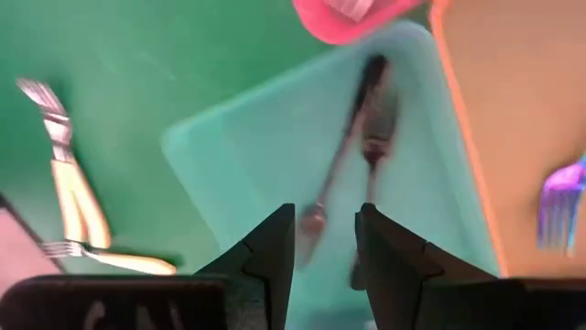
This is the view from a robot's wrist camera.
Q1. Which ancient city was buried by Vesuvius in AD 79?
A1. Pompeii was buried by the eruption of Vesuvius in AD 79.

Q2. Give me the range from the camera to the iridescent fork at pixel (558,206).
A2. 22.6 cm

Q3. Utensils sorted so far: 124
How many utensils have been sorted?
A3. 124 utensils

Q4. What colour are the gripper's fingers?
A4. The gripper's fingers are black.

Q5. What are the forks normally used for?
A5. Eating food

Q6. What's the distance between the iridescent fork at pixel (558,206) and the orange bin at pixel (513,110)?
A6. 8.7 cm

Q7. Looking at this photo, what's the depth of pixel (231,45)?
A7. 23.9 cm

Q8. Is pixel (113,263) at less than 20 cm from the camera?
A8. no

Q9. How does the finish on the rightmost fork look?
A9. Iridescent, shifting from purple to blue

